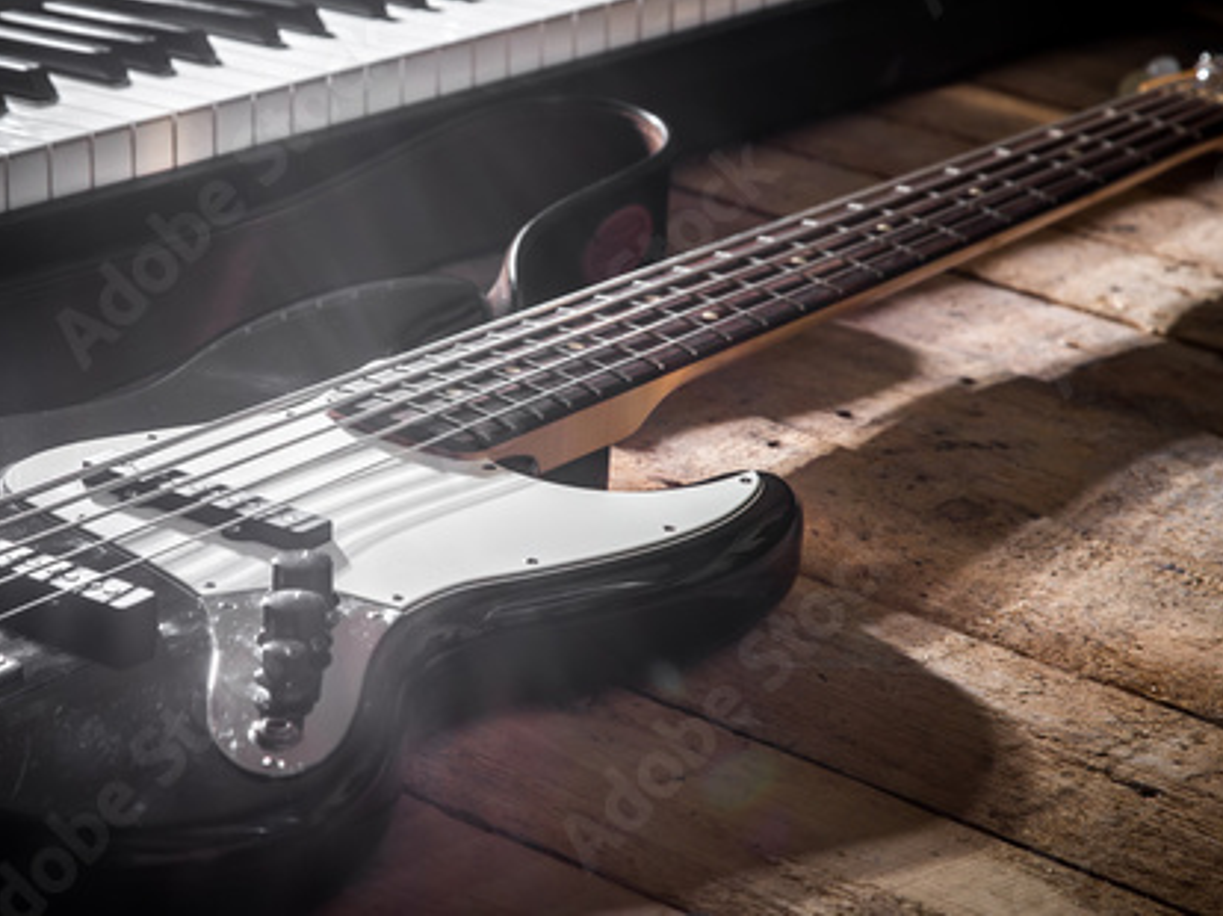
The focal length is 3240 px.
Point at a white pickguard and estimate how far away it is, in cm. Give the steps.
Pixel: (370, 545)
Edge pixels: (10, 491), (754, 497)
Size in the image = √((754 - 10)² + (497 - 491)²) = 744 px
True size ≈ 27.6 cm
Depth = focal length × true size / size in the image = 3240 × 27.6 / 744 = 120.2 cm
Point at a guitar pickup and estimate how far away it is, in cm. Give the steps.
Pixel: (208, 503)
Edge pixels: (87, 468), (329, 539)
Size in the image = √((329 - 87)² + (539 - 468)²) = 252 px
True size ≈ 9.3 cm
Depth = focal length × true size / size in the image = 3240 × 9.3 / 252 = 119.6 cm
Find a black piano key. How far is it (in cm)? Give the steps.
Pixel: (101, 36)
Edge pixels: (1, 13), (169, 60)
Size in the image = √((169 - 1)² + (60 - 13)²) = 174 px
True size ≈ 7.9 cm
Depth = focal length × true size / size in the image = 3240 × 7.9 / 174 = 147.1 cm
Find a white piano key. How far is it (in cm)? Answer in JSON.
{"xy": [13, 155], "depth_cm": 135.1}
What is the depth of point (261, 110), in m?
1.45
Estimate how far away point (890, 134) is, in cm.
190.4
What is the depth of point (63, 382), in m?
1.44
